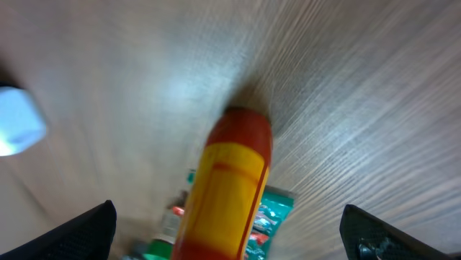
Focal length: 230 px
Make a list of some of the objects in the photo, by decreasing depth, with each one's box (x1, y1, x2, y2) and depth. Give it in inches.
- light blue box: [0, 87, 47, 156]; 11.9 in
- teal plastic packet: [245, 186, 295, 260]; 11.5 in
- red and yellow bottle: [171, 108, 272, 260]; 6.3 in

